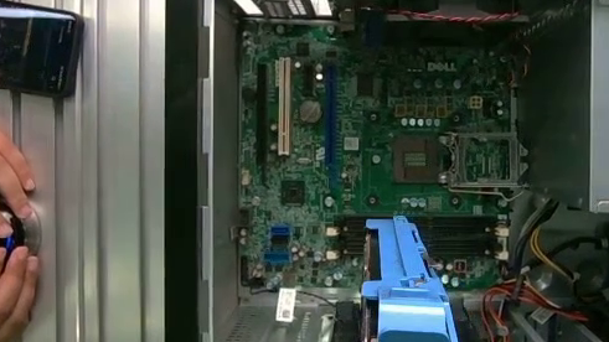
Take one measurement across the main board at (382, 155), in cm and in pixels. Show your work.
Actual size ≈ 24.8 cm
Edges: (240, 155), (521, 155)
Apparent size = 521 - 240 = 281 px
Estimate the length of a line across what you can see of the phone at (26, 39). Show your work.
Actual size ≈ 7.8 cm
Edges: (19, 90), (32, 6)
Apparent size = √((32 - 19)² + (90 - 6)²) = 85 px
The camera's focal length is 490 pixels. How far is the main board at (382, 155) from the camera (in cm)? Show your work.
Distance from the camera = focal length × actual size / apparent size = 490 × 24.8 / 281 = 43.2 cm
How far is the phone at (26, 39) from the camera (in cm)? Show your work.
Distance from the camera = focal length × actual size / apparent size = 490 × 7.8 / 85 = 45.0 cm
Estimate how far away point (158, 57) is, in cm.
45.8
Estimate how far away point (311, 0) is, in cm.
38.3
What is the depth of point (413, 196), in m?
0.44
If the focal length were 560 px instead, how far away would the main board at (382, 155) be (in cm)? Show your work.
Distance from the camera = focal length × actual size / apparent size = 560 × 24.8 / 281 = 49.4 cm
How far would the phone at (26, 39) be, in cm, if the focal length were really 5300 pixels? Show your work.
Distance from the camera = focal length × actual size / apparent size = 5300 × 7.8 / 85 = 486.4 cm
